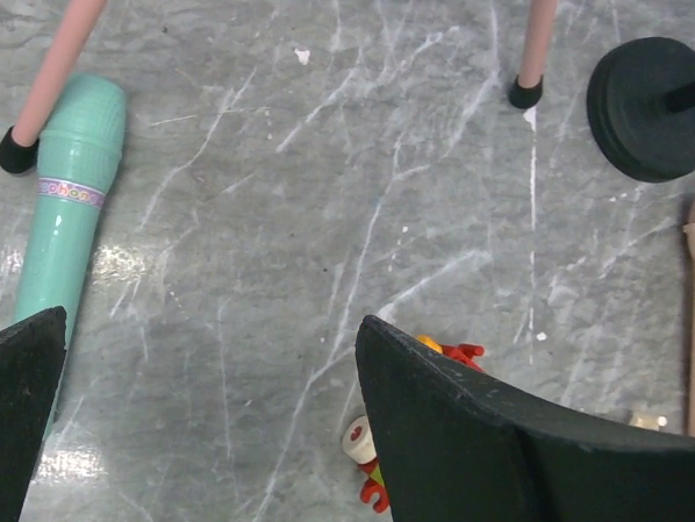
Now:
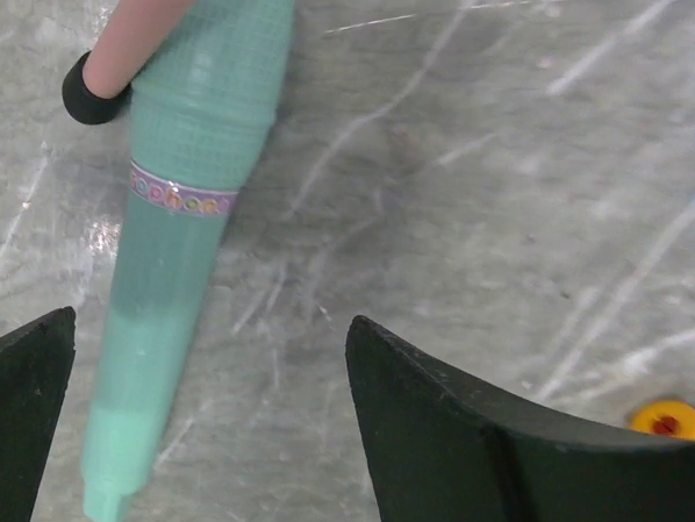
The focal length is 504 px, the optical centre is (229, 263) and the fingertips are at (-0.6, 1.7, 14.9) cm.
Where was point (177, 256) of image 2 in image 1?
[66, 229]
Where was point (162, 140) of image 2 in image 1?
[58, 157]
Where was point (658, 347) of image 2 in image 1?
[394, 302]
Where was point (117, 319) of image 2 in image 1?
[24, 301]
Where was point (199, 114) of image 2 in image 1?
[78, 141]
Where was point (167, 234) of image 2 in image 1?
[61, 213]
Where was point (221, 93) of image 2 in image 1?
[92, 132]
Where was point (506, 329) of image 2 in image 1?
[296, 298]
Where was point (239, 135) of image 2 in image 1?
[101, 154]
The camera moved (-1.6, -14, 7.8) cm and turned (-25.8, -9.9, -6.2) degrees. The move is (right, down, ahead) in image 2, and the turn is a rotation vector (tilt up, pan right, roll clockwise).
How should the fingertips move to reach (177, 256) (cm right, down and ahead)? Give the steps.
Match in image 1: (66, 229)
Lens distortion: small
Corrected for the turn = (66, 229) rotated by (25.8, 9.9, 6.2) degrees = (160, -33)
Disparity in y = -33 - 256 = -289 px
Pixels from centre = -33 - 263 = -296 px
Depth = (focal length · move down - pixels from centre · move ahead) / disparity = (504 · (-14) - (-296) · 7.8) / (-289) = (-7056 - (-2308.8)) / (-289) = -4747.2 / (-289) = 16.4 cm
Right of the camera = (x - centre x) · depth / focal length = (177 - 229) · 16.4 / 504 = -1.7 cm
Down from the camera = (y - centre y) · depth / focal length = (256 - 263) · 16.4 / 504 = -0.2 cm
Offset = (right, down, depth) - fingertips = (-1.7, -0.2, 16.4) - (-0.6, 1.7, 14.9) = (-1.1, -1.9, 1.5) cm
Would the fingertips close on that exact spot? no
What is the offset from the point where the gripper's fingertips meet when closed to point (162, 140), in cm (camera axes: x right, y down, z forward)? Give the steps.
Match in image 1: (58, 157)
Lens distortion: small
Corrected for the turn = (58, 157) rotated by (25.8, 9.9, 6.2) degrees = (152, -132)
Disparity in y = -132 - 140 = -272 px
Pixels from centre = -132 - 263 = -395 px
Depth = (focal length · move down - pixels from centre · move ahead) / disparity = (504 · (-14) - (-395) · 7.8) / (-272) = (-7056 - (-3081)) / (-272) = -3975 / (-272) = 14.6 cm
Right of the camera = (x - centre x) · depth / focal length = (162 - 229) · 14.6 / 504 = -1.9 cm
Down from the camera = (y - centre y) · depth / focal length = (140 - 263) · 14.6 / 504 = -3.6 cm
Offset = (right, down, depth) - fingertips = (-1.9, -3.6, 14.6) - (-0.6, 1.7, 14.9) = (-1.3, -5.3, -0.3) cm
Would the fingertips close on that exact spot? no
